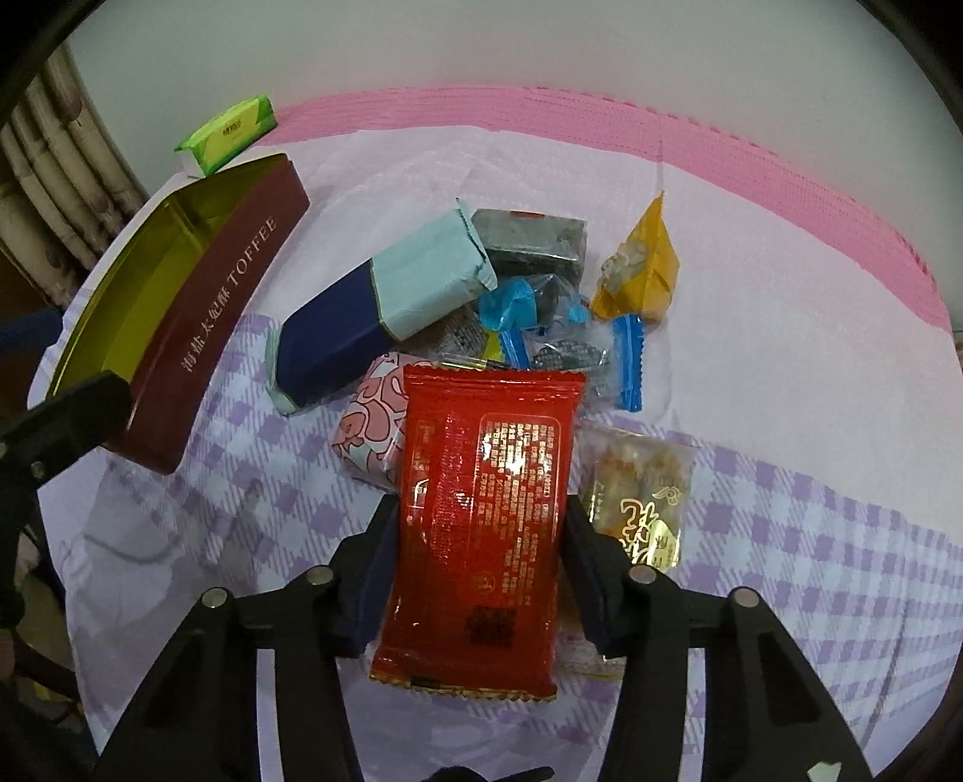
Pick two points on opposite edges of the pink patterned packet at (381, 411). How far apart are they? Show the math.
Physical size ≈ 5.3 cm
Opposite edges: (360, 479), (401, 353)
Size in pixels = √((401 - 360)² + (479 - 353)²) = 133 px
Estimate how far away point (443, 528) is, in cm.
10.7
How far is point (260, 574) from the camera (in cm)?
13.1
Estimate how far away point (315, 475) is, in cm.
14.9
